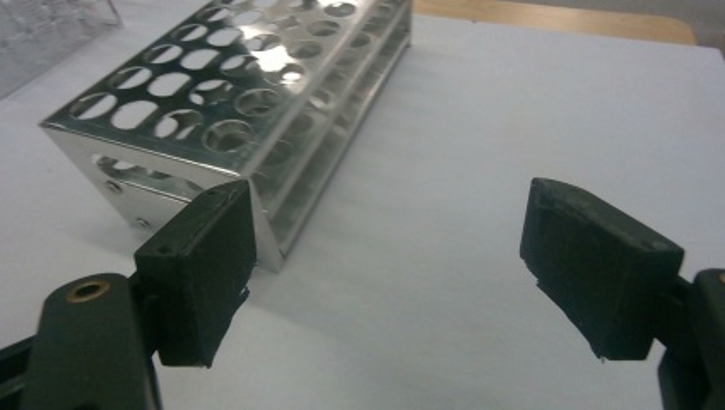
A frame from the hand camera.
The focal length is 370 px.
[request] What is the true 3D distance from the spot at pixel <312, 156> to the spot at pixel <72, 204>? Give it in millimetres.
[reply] Approximately 159 mm.
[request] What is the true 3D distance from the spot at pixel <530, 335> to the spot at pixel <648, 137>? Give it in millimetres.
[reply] Approximately 168 mm.
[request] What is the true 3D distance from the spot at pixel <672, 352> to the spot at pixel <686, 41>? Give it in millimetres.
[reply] Approximately 416 mm.
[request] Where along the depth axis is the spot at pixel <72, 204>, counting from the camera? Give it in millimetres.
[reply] Close to 228 mm.
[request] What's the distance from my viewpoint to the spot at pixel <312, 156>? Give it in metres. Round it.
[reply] Around 0.19 m.
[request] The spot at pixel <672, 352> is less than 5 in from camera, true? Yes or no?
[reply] Yes
